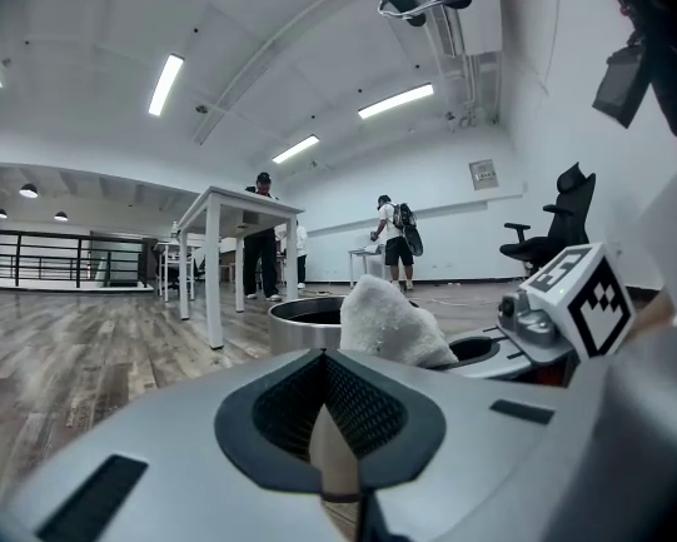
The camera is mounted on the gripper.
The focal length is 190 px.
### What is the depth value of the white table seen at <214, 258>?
76 cm

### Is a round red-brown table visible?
no

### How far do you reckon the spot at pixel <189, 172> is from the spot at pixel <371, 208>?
418 cm

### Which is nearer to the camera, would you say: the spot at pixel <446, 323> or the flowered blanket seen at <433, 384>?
not in frame

